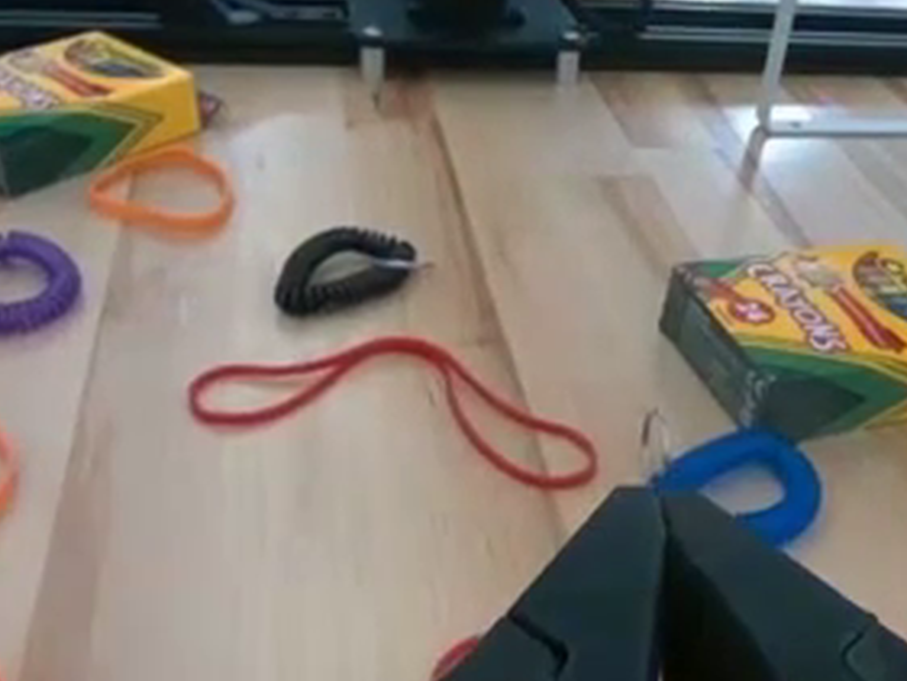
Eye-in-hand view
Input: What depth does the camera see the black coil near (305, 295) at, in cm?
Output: It's about 37.3 cm away.
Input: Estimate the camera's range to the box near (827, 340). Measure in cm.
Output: It's 34.6 cm away.
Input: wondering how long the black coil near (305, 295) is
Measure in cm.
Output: Roughly 5.4 cm at its longest.
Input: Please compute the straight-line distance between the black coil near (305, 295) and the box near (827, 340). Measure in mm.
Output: That's roughly 182 mm.
